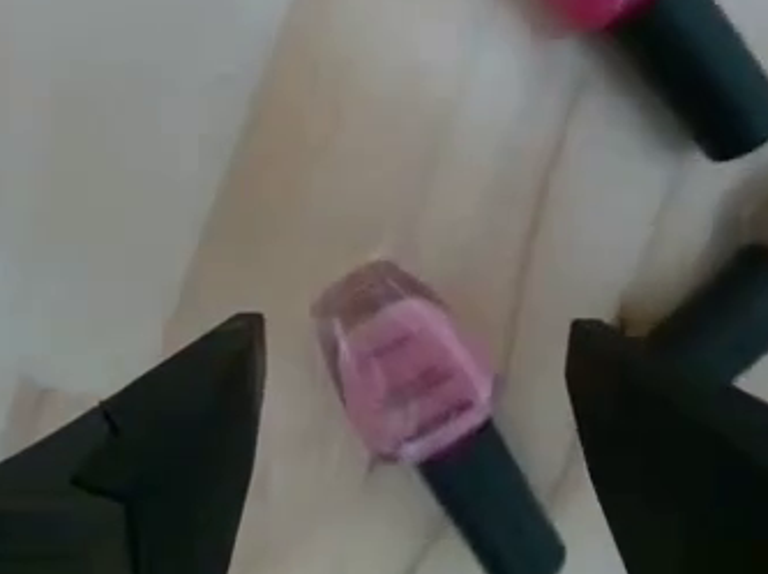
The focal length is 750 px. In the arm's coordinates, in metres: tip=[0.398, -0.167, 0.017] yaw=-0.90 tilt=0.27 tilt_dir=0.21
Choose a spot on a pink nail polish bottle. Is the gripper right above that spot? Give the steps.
Pink nail polish bottle: pixel (409, 369)
Going straight down, the gripper lands at: (388, 309)
Gap right in the picture ≈ 0.003 m
Gap up in the picture ≈ -0.010 m
Picture right, in the arm's axes = (cos(yaw), sin(yaw)) = (cos(-0.90), sin(-0.90)) = (0.622, -0.783)
Picture up, in the arm's axes = (-sin(yaw), cos(yaw)) = (0.783, 0.622)
Move = gap right · picture right + gap up · picture up = 0.003 · (0.622, -0.783) + (-0.010) · (0.783, 0.622) = (-0.006, -0.009) m
Goal = tip + move = (0.398, -0.167) + (-0.006, -0.009) = (0.392, -0.176) m
Distance to move = √((-0.006)² + (-0.009)²) = 0.011 m
Lined up (within 0.02 m)? 0.011 < 0.02, so yes
